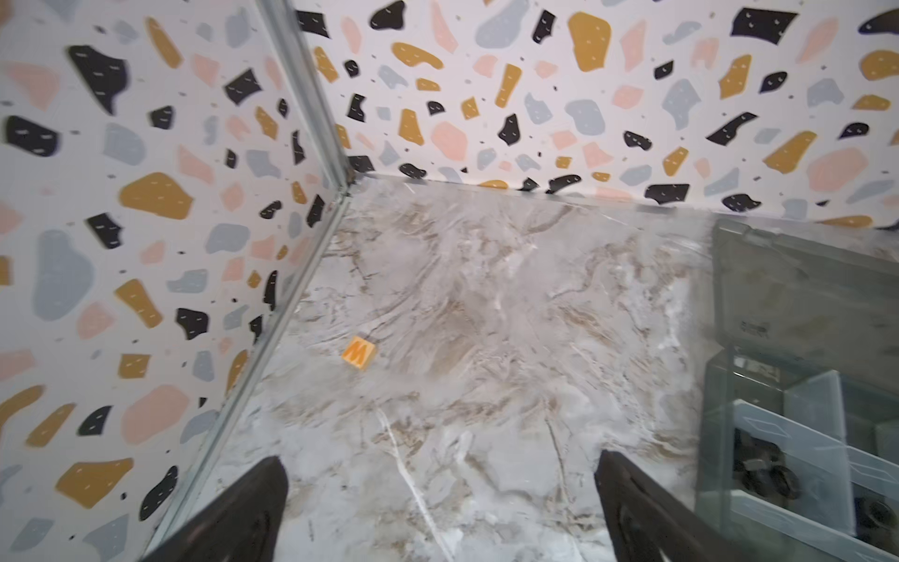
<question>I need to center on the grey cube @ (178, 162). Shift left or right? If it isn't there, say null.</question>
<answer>null</answer>
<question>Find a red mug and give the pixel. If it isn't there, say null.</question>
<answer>null</answer>
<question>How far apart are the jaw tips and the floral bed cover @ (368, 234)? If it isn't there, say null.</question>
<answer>null</answer>
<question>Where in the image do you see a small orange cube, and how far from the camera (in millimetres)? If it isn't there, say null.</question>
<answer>(359, 352), 368 millimetres</answer>
